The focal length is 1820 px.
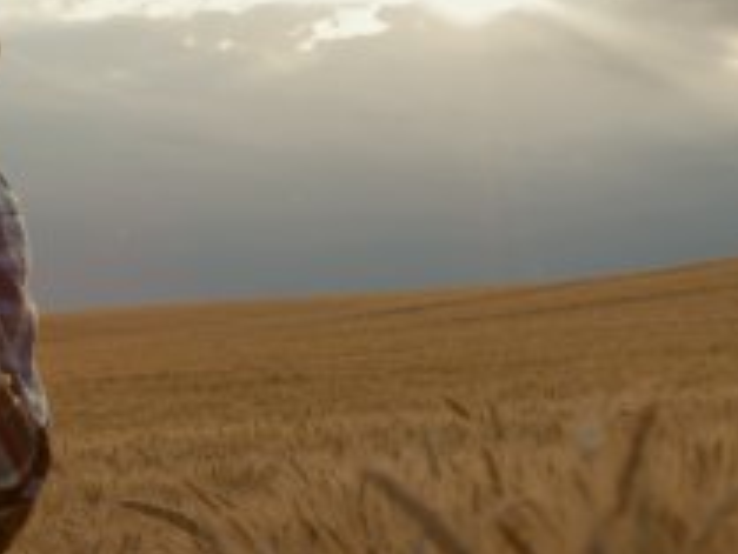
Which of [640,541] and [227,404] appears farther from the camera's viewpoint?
[227,404]

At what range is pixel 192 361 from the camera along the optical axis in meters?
30.0

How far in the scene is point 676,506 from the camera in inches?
91.0

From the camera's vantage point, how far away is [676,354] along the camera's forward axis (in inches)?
887

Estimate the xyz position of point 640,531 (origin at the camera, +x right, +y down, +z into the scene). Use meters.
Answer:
(0.29, 0.28, 2.06)

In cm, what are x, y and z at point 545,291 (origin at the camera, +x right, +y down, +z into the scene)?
(460, 35, 4908)

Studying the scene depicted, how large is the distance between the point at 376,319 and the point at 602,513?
136 ft

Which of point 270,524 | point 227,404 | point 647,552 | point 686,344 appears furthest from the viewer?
point 686,344

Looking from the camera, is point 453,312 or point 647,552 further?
point 453,312

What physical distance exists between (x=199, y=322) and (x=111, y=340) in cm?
672

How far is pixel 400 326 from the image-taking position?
38770 mm

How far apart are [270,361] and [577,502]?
2584cm

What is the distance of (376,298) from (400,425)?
4212 centimetres

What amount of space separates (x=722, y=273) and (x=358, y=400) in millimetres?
28106

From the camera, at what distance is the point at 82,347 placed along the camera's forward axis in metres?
39.9

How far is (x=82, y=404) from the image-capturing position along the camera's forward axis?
2107 cm

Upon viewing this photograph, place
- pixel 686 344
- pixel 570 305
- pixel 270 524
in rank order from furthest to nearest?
pixel 570 305
pixel 686 344
pixel 270 524

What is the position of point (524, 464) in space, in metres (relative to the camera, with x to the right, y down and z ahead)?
(0.31, 0.38, 3.76)

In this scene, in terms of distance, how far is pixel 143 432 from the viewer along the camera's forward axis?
1524 centimetres

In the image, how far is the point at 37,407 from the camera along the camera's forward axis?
134 inches

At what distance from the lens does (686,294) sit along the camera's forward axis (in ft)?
131

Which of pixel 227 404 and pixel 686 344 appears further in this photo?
pixel 686 344

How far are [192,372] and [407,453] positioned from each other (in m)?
21.9
